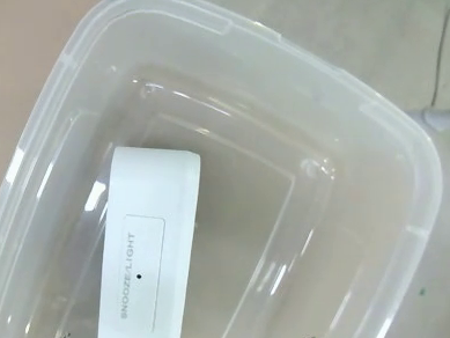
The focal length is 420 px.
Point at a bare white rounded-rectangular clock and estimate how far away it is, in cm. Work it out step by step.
Pixel: (147, 274)
Edges: (102, 257), (187, 267)
Span in pixels = sqrt((187 - 102)**2 + (267 - 257)**2) = 86 px
Actual span ~ 4.6 cm
Distance from the camera = focal length * actual span / span in pixels = 420 * 4.6 / 86 = 22.5 cm
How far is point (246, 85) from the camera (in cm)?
24.2
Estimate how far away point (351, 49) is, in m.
1.126
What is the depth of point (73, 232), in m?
0.290
